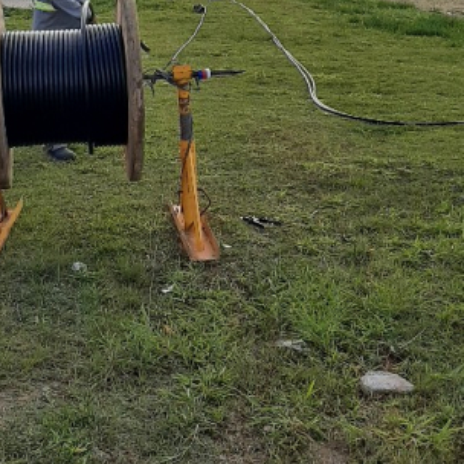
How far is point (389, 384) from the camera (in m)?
3.168
